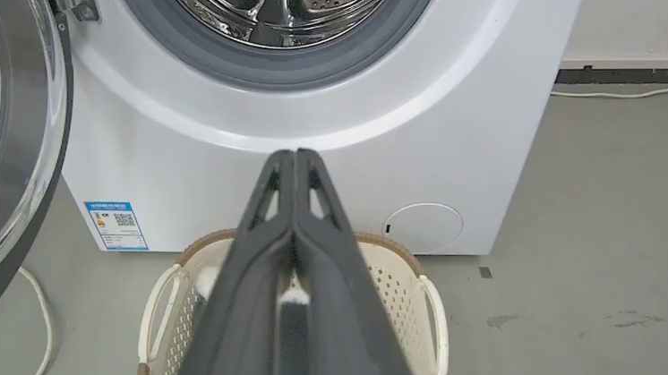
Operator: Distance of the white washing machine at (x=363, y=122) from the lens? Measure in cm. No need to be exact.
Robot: roughly 53 centimeters
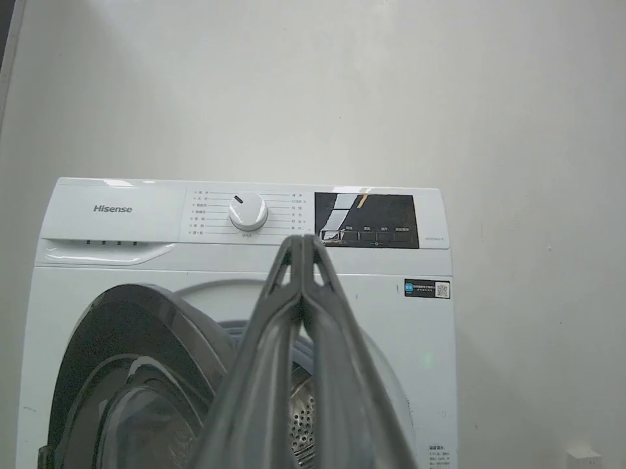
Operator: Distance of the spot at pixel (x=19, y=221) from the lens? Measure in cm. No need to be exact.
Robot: roughly 88 centimeters
